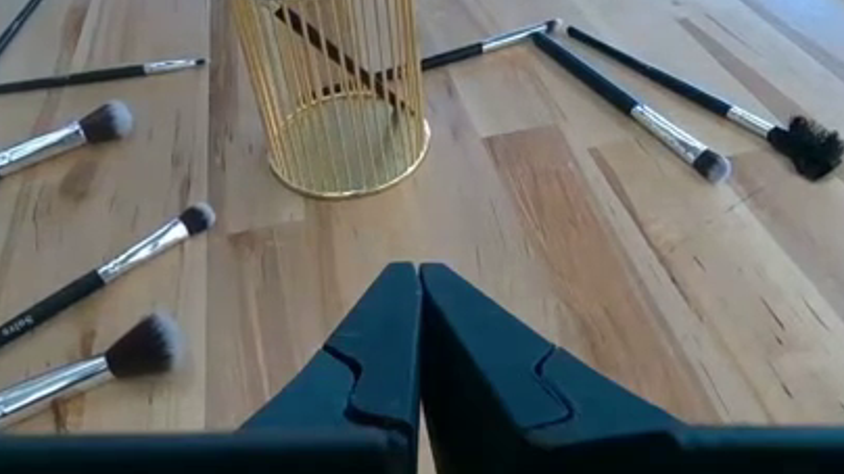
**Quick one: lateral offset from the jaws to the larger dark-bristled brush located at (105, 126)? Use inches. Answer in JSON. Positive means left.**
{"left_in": 5.7}

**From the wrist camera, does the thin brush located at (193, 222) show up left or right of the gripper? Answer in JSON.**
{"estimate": "left"}

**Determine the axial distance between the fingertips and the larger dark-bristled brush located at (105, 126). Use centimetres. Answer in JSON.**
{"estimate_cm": 25.0}

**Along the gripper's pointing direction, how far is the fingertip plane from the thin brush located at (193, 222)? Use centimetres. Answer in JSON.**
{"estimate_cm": 18.0}

